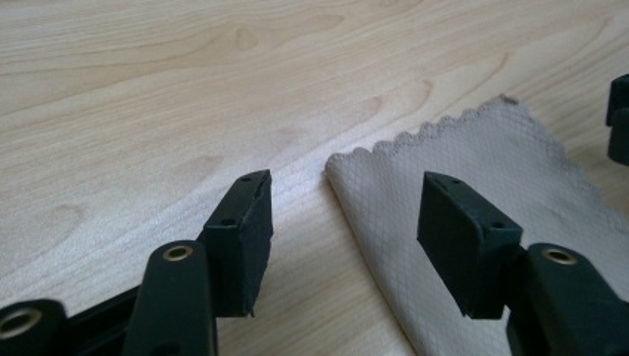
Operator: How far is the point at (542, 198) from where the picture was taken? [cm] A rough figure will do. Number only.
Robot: 15
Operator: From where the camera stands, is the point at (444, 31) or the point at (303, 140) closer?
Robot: point at (303, 140)
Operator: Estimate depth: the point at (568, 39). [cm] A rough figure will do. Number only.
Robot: 21
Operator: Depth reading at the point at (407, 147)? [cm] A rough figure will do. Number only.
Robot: 15
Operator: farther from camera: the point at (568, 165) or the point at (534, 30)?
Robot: point at (534, 30)
